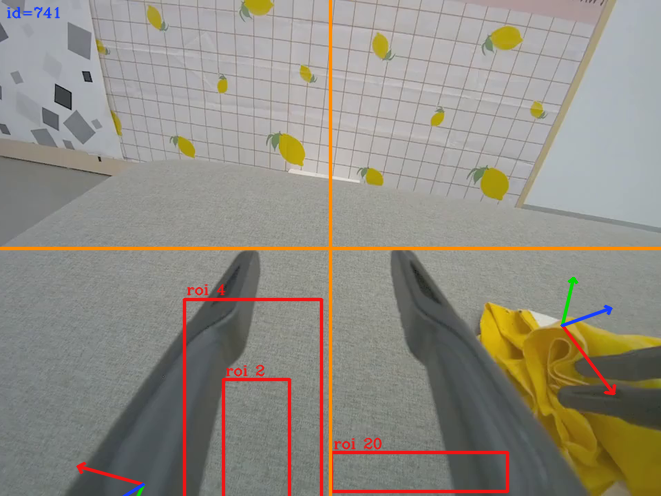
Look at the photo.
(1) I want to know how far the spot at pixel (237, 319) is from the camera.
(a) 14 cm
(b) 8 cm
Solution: b
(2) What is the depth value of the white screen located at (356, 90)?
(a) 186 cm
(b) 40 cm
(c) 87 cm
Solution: c
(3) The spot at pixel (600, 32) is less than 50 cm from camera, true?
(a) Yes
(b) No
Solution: b
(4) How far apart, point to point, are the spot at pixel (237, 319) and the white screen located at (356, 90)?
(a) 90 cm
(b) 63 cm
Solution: a
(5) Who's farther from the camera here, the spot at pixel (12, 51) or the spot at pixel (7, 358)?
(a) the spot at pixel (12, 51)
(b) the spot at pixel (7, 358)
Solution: a
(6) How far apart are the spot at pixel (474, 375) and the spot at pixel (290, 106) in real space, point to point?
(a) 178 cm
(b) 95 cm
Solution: b
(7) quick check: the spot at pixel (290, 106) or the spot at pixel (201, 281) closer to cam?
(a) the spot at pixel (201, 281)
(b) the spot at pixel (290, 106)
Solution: a
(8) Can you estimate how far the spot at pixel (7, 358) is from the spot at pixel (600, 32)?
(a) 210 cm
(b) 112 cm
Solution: b
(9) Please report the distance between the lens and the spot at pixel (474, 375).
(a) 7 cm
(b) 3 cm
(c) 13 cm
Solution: a
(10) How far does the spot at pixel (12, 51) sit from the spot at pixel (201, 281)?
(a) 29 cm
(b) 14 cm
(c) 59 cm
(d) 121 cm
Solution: d
